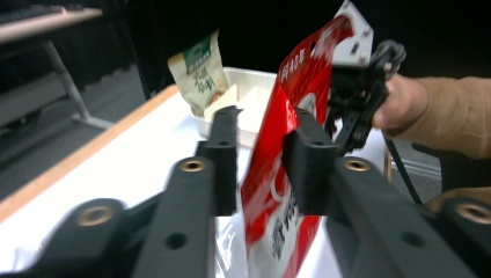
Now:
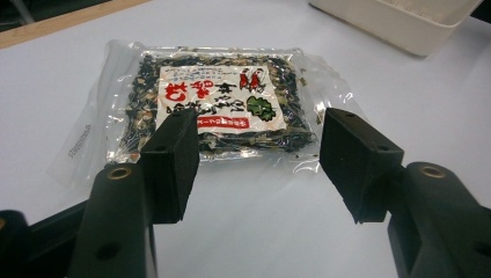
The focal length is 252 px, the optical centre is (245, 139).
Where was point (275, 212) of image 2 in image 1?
out of view
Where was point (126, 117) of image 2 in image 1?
out of view
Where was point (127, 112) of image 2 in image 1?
out of view
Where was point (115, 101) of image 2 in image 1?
out of view
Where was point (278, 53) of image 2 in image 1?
hidden
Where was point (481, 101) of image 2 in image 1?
hidden
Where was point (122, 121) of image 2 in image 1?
out of view
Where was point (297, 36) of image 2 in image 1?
hidden
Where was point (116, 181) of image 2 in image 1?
on the gripper
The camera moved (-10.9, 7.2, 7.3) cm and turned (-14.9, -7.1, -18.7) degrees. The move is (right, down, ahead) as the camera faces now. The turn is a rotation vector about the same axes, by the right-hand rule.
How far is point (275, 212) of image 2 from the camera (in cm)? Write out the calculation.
In image 1: out of view, so can't triangulate
Depth by eye: about 20.3 cm
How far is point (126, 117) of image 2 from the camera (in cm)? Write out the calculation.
In image 1: out of view, so can't triangulate
Depth by eye: about 23.0 cm
